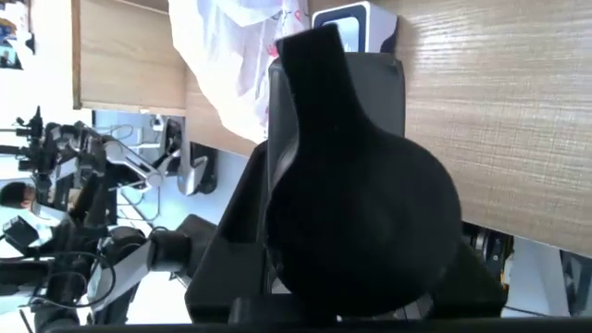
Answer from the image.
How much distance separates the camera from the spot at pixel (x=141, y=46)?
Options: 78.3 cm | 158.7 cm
78.3 cm
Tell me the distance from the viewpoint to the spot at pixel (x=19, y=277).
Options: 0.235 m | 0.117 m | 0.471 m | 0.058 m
0.471 m
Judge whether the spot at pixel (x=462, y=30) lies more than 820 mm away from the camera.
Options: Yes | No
No
